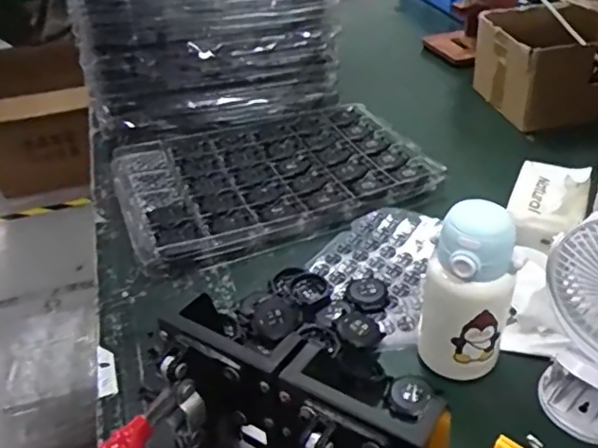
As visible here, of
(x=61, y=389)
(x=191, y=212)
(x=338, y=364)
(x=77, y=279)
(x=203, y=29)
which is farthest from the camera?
(x=77, y=279)

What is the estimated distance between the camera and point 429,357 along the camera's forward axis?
608 millimetres

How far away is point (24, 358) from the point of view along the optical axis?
1488mm

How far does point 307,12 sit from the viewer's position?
106.7 cm

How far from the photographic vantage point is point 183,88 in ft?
3.61

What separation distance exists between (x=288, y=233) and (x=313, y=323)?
176 millimetres

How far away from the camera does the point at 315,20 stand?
1069 millimetres

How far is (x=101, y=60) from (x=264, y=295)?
0.57m

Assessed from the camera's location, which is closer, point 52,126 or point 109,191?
point 109,191

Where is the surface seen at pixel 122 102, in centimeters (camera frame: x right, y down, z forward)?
(-30.4, -21.0, 106.3)

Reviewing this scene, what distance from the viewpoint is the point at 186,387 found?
37.6 cm

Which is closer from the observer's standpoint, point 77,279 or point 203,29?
point 203,29

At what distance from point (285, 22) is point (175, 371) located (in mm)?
839

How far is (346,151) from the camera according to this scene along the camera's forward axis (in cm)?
96.9

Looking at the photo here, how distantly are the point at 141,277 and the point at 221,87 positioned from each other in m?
0.46

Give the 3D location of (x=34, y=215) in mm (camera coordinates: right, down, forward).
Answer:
(-1042, -32, 2454)

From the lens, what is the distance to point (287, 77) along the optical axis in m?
1.13

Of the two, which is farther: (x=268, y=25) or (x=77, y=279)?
(x=77, y=279)

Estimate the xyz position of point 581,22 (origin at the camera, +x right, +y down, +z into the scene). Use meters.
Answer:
(0.552, -0.395, 1.155)

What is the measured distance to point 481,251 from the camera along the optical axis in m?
0.52

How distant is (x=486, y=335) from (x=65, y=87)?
6.953 feet

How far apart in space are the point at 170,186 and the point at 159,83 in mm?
268

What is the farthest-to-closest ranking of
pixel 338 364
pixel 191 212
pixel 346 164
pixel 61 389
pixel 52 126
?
pixel 52 126 → pixel 61 389 → pixel 346 164 → pixel 191 212 → pixel 338 364
